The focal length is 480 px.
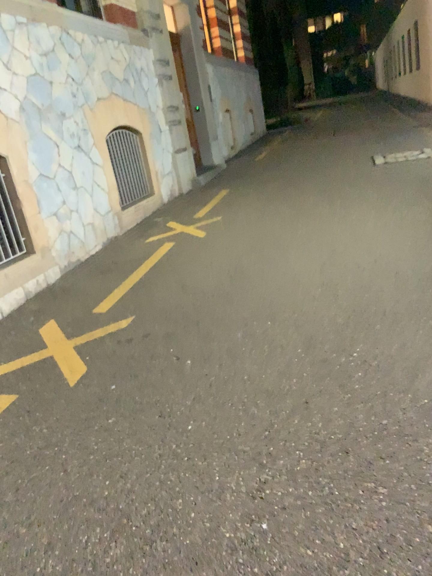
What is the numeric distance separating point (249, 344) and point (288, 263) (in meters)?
1.49

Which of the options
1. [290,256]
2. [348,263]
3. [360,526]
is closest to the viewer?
[360,526]

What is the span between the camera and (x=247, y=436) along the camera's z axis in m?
2.27

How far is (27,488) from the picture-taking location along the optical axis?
2197mm

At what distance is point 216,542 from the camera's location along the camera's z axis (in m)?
1.75

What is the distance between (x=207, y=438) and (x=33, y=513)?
81cm

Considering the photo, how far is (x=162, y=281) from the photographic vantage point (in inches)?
177

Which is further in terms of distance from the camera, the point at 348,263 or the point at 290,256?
the point at 290,256

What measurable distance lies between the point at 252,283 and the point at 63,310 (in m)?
1.70

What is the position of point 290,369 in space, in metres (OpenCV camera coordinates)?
(0.43, 0.50, 2.76)

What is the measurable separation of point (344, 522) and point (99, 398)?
159 centimetres

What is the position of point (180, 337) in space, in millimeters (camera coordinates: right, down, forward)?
(-245, 391, 3373)

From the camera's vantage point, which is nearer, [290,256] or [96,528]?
[96,528]

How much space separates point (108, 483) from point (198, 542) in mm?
554

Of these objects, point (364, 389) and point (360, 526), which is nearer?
point (360, 526)

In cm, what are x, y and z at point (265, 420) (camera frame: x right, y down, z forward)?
(25, 68, 236)

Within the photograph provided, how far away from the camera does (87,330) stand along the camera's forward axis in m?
3.73

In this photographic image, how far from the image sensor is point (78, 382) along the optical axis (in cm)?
304

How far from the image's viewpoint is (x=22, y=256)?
4801mm

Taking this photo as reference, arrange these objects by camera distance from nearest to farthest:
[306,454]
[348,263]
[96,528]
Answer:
[96,528]
[306,454]
[348,263]

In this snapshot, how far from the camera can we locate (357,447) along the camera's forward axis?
2.08 metres

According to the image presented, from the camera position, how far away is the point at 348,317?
321 cm

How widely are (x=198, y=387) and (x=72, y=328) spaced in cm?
153
